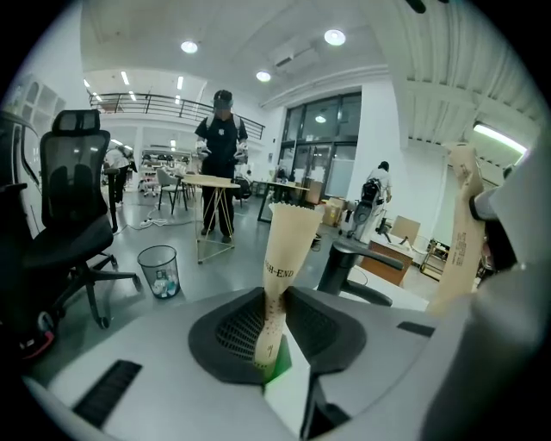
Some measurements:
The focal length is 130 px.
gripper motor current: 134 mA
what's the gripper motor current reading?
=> The gripper motor current is 134 mA.
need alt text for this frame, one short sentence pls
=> Fisheye wrist-camera view of a bright, open workspace with people, an office chair and a mesh waste bin.
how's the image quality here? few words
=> Well lit, slightly soft, dark fisheye corners
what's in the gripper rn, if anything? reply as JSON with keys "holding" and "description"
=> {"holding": true, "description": "tan paper packet with dark printed text"}
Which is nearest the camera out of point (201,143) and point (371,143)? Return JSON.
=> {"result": "point (201,143)"}
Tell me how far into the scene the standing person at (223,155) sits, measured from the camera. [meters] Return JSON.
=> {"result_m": 1.27}
